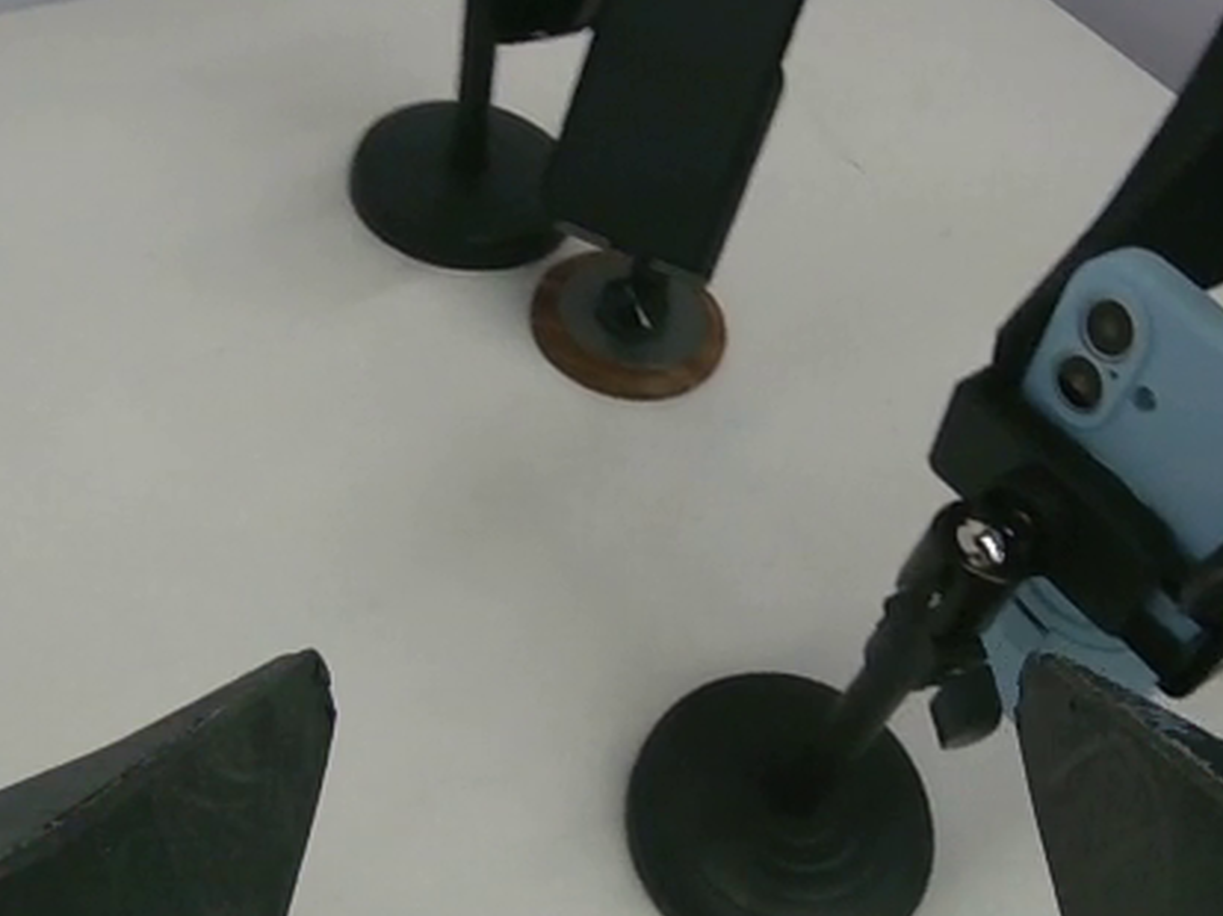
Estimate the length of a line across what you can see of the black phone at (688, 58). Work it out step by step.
True span ≈ 7.7 cm
Edge pixels: (595, 28), (780, 89)
Apparent span = √((780 - 595)² + (89 - 28)²) = 195 px
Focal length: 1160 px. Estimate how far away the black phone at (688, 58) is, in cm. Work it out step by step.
Depth = focal length × true span / apparent span = 1160 × 7.7 / 195 = 45.8 cm
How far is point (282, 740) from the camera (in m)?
0.132
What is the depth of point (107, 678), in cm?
39.7
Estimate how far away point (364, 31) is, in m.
0.637
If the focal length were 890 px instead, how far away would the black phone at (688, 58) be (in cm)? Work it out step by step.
Depth = focal length × true span / apparent span = 890 × 7.7 / 195 = 35.1 cm
